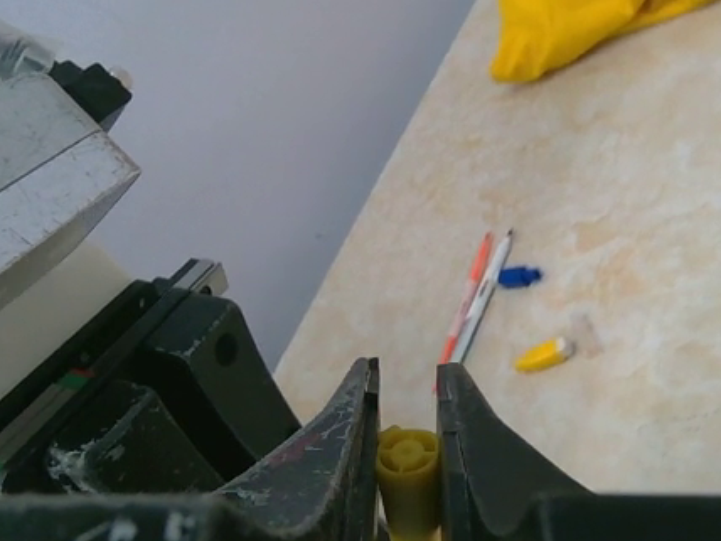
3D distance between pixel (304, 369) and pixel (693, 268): 0.395 meters
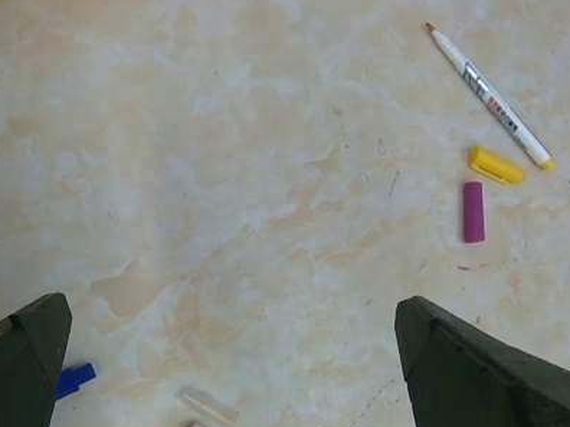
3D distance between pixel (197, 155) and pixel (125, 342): 0.117 meters
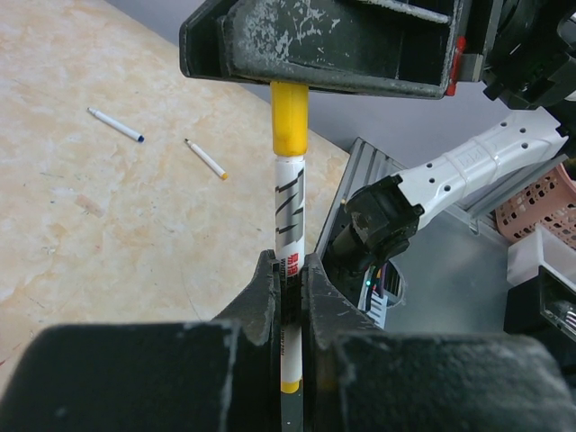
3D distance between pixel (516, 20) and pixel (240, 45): 0.167 meters
